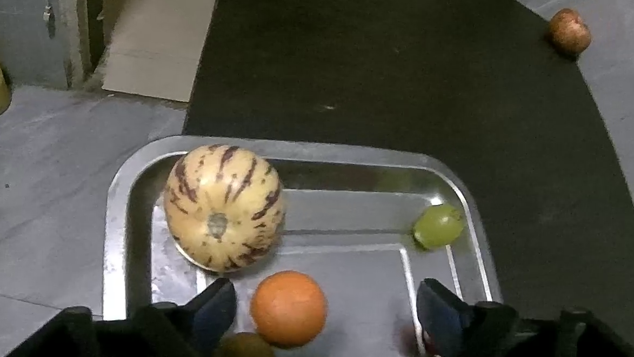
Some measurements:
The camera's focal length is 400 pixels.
[request] Suppose someone stood far beyond both objects, looking straight back toward the camera. Which would be farther from them, the small tan round fruit at pixel (569, 34) or the melon?
[reply] the melon
[request] Which way should the small tan round fruit at pixel (569, 34) slide to reach the nearer side edge of the photo, right or left?
[reply] right
[request] Lowering the maximum range of a depth filter until one of the melon or the green fruit at pixel (437, 227) is dropped, which goes first?
[reply] the green fruit
[request] If this photo were rotated 90 degrees counterclockwise, would the melon be above or below the small tan round fruit at pixel (569, 34)?
[reply] below
[request] If the melon were pushed sideways until it fit snugly against the green fruit at pixel (437, 227), which way would it travel in the photo, right or left?
[reply] right
[request] After exchanging the positions of the green fruit at pixel (437, 227) and the small tan round fruit at pixel (569, 34), would the camera see the small tan round fruit at pixel (569, 34) as the more distant of the two?
[reply] no
